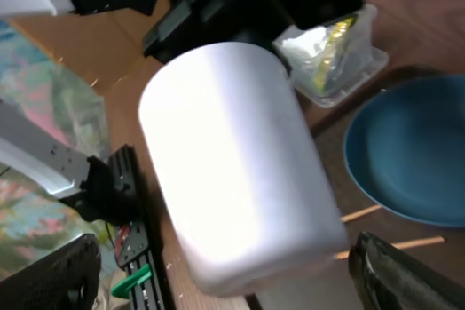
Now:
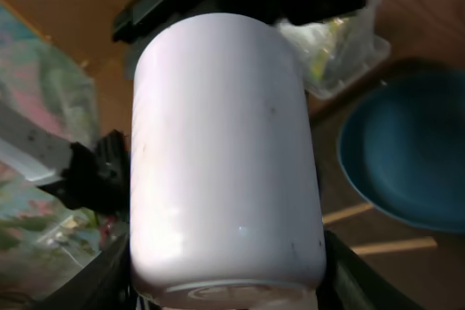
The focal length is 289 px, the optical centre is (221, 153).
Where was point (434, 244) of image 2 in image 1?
[442, 240]
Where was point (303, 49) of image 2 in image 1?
[304, 60]
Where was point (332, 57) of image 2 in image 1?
[333, 67]
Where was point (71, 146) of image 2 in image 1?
[88, 159]
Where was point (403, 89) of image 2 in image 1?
[403, 94]
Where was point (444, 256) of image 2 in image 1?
[452, 251]
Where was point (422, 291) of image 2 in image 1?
hidden
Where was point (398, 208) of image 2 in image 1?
[404, 207]
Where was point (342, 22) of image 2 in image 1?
[341, 35]
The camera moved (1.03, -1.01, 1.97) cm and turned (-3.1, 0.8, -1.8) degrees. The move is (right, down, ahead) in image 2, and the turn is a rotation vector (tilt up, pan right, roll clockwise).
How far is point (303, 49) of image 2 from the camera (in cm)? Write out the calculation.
Same point in image 1: (304, 60)
Lens distortion: small
With the camera's turn undone = (304, 60) rotated by (3.1, -0.8, 1.8) degrees = (304, 45)
Shift in y = 45 - 49 = -4 px, too small to triangulate
Depth ≈ 51.1 cm
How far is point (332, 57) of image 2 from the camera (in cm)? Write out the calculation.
Same point in image 1: (333, 67)
Lens distortion: small
With the camera's turn undone = (333, 67) rotated by (3.1, -0.8, 1.8) degrees = (333, 54)
Shift in y = 54 - 57 = -3 px, too small to triangulate
Depth ≈ 45.5 cm
